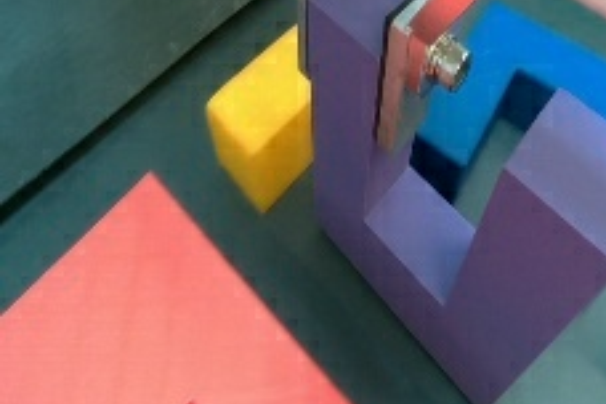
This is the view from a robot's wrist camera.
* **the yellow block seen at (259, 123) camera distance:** 19.7 cm
